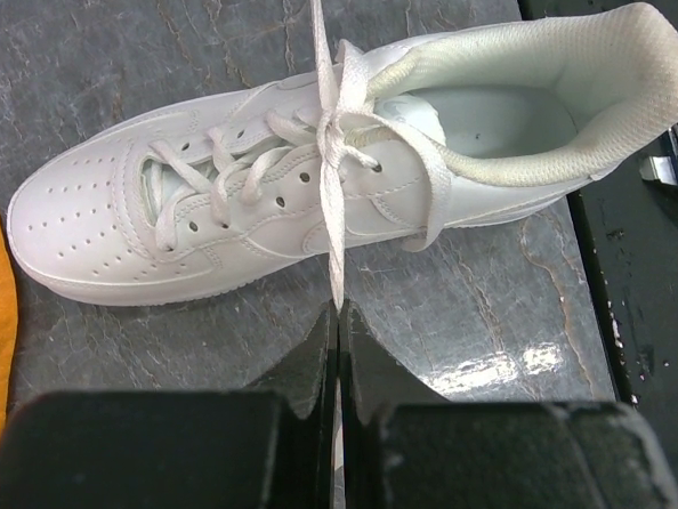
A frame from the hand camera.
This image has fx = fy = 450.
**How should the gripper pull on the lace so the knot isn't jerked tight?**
Slowly and gently

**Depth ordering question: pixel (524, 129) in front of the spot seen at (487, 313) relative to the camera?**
yes

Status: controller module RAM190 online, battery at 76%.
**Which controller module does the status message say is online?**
RAM190

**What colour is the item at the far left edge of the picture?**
Orange

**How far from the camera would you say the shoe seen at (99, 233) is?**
7.4 inches

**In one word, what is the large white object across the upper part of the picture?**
Shoe

